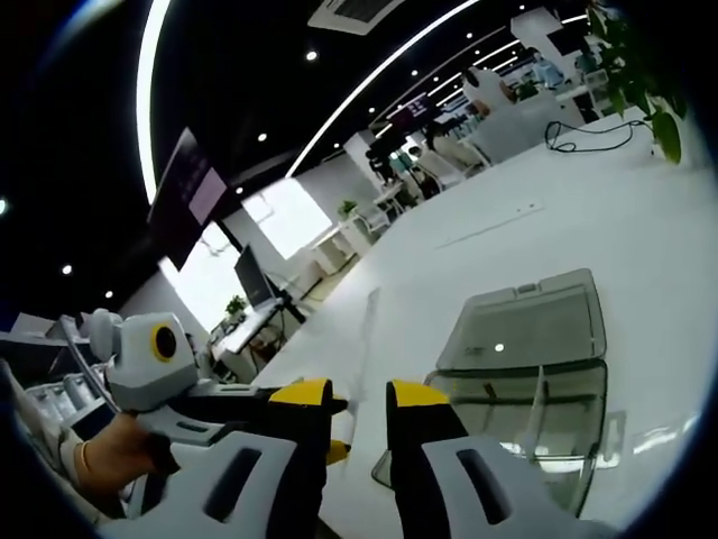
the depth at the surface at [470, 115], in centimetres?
467.4
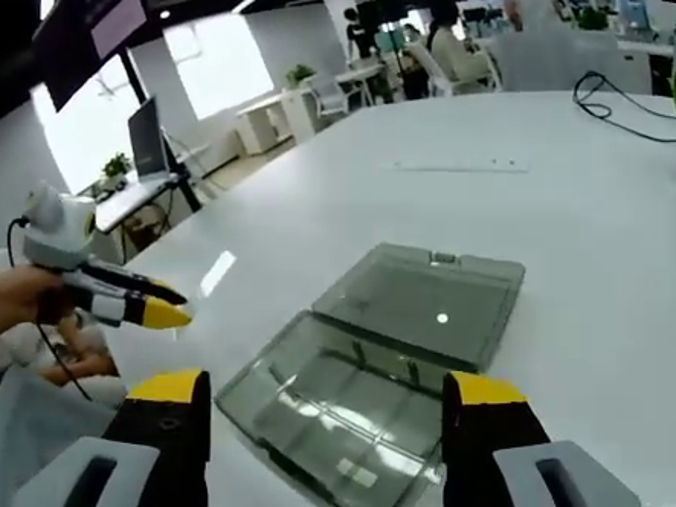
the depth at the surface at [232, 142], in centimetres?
476.8
